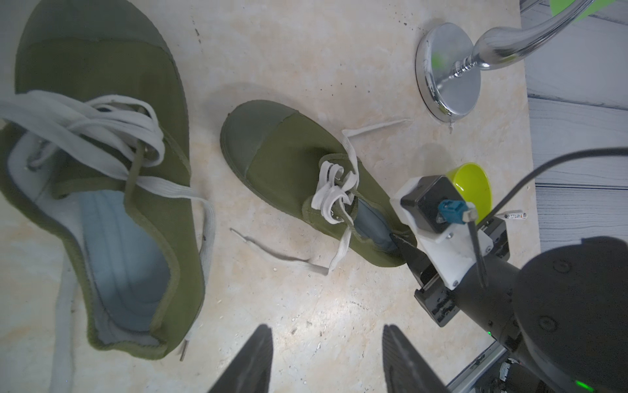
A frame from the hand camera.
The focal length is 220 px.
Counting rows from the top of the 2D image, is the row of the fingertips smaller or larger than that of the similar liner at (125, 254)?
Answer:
Larger
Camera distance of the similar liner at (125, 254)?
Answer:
17.9 cm
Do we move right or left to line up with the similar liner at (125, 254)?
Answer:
Left
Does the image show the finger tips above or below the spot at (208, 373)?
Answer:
Above
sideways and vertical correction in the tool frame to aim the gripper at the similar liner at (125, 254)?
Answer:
15.8 cm left and 2.6 cm down
